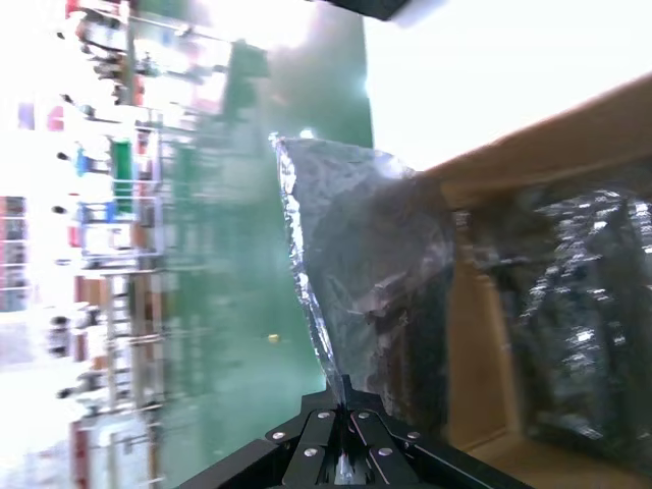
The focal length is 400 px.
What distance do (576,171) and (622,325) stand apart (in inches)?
4.65

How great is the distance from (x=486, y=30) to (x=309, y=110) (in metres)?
0.383

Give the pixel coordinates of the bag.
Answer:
[357, 256]

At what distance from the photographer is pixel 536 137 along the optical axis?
0.229 m

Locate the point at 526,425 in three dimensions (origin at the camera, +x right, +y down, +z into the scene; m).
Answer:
(0.190, 0.172, 0.372)

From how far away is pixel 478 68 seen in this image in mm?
427

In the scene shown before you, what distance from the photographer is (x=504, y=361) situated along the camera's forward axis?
38.5 cm

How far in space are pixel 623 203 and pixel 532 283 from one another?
0.100m

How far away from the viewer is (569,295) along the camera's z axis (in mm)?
324

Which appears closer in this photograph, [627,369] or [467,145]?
[627,369]

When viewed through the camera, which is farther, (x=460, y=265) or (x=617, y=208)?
(x=460, y=265)

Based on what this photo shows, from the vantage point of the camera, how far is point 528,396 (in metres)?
0.368

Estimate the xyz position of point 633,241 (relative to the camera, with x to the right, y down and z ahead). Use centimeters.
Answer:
(21.8, 0.0, 27.8)

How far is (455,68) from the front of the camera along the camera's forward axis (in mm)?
452

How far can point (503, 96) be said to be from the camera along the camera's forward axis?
40.1 cm

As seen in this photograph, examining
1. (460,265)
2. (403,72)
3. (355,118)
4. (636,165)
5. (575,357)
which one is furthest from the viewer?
(355,118)

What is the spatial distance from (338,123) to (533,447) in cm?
51.3

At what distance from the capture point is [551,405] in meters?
0.348
